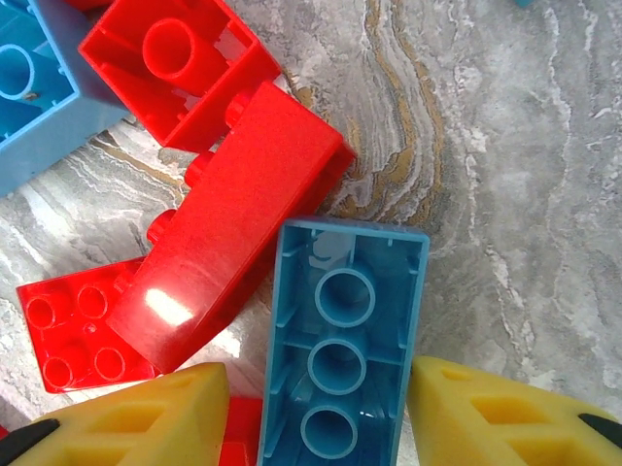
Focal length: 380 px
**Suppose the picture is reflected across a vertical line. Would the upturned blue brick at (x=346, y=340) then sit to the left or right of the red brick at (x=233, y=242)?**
left

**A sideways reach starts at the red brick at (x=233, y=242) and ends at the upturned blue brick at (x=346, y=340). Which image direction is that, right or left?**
right

